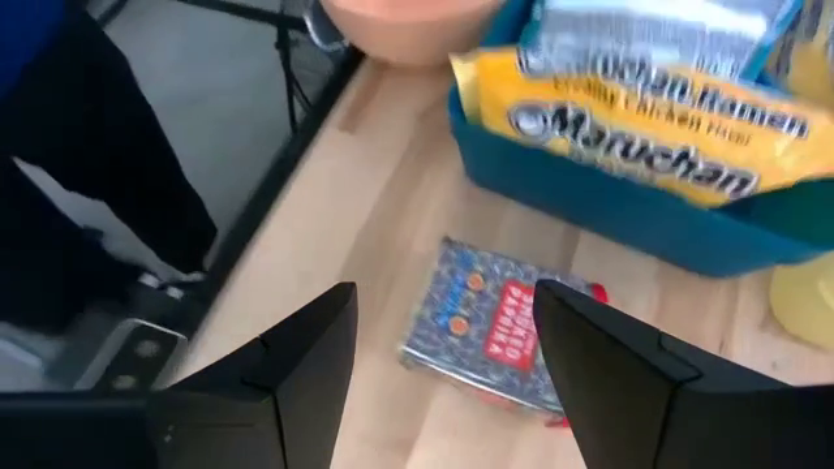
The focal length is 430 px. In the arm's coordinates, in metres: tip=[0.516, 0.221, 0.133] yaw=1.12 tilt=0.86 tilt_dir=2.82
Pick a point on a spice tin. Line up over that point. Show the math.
Spice tin: pixel (489, 327)
Going straight down, the gripper lands at: (470, 365)
Error right in the picture ≈ 0.009 m
Error up in the picture ≈ 0.016 m
Picture right, in the arm's axes = (cos(yaw), sin(yaw)) = (cos(1.12), sin(1.12)) = (0.436, 0.900)
Picture up, in the arm's axes = (-sin(yaw), cos(yaw)) = (-0.900, 0.436)
Move = error right * picture right + error up * picture up = 0.009 * (0.436, 0.900) + 0.016 * (-0.900, 0.436) = (-0.010, 0.015) m
Target = tip + move = (0.516, 0.221) + (-0.010, 0.015) = (0.506, 0.236) m
Length of the move = sqrt((-0.010)^2 + 0.015^2) = 0.018 m
Already lined up (within 0.02 m)? 0.018 < 0.02, so yes
